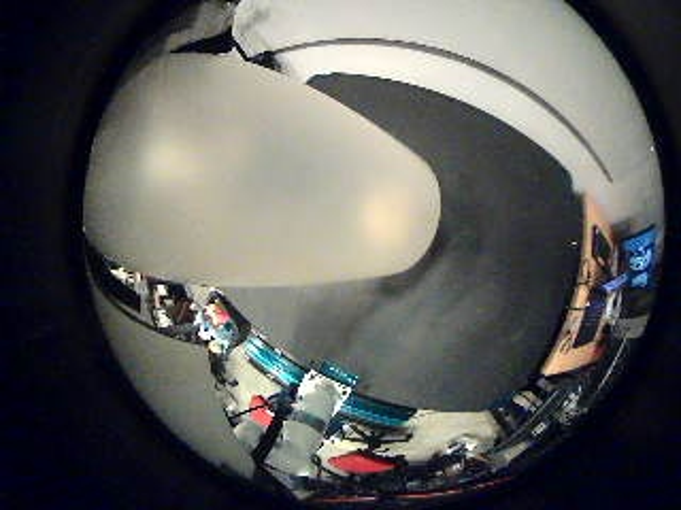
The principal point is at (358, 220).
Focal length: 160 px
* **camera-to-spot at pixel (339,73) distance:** 54.6 cm
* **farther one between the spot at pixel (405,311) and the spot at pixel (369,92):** the spot at pixel (369,92)
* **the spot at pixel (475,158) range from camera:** 35.3 cm
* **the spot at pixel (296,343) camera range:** 29.1 cm
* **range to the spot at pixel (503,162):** 33.9 cm
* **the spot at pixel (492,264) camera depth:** 28.6 cm
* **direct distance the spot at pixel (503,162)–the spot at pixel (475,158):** 8.7 cm
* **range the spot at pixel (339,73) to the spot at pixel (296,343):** 97.1 cm
